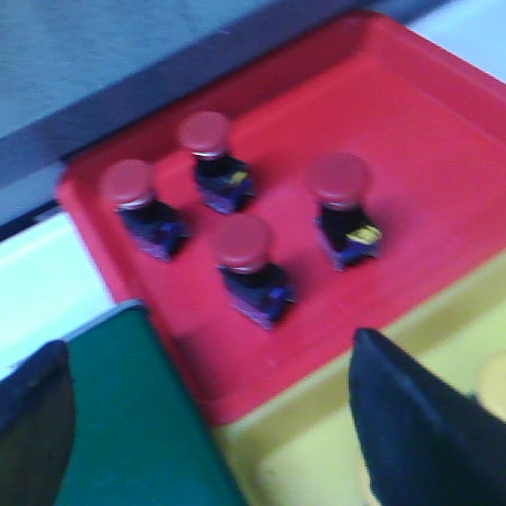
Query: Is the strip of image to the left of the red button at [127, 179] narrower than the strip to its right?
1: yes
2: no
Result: 1
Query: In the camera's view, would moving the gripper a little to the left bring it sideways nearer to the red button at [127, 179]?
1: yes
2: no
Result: 1
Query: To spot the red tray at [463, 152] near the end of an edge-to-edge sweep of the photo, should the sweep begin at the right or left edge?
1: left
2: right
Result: 1
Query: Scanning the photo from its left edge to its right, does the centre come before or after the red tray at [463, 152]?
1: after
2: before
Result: 2
